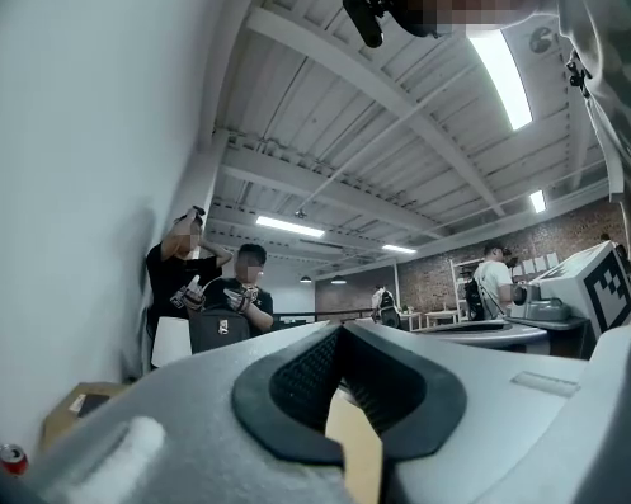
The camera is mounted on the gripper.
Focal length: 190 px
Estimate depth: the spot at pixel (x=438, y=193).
3056 mm

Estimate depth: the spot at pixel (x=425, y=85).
1227 mm

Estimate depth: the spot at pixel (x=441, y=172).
2464 mm

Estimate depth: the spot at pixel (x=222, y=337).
836 mm

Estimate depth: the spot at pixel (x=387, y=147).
2142 mm

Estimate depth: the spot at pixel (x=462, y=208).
3508 mm

